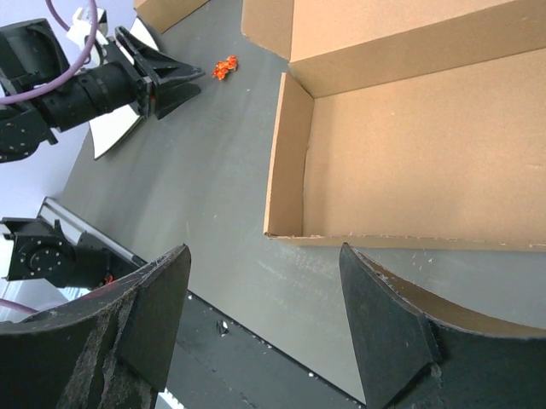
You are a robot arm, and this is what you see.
Checking: how far is point <365, 94> from my camera right now? I need it in centimetres.
37.0 cm
How far away does point <484, 184> sit from the point where this was shot? I need it in centimetres.
28.7 cm
What is the distance between point <512, 187> and point <144, 22>, measured point to point? I need it in centimetres.
71.8 cm
So how far away from us is point <512, 187> in this picture? I need it in centimetres.
27.6 cm
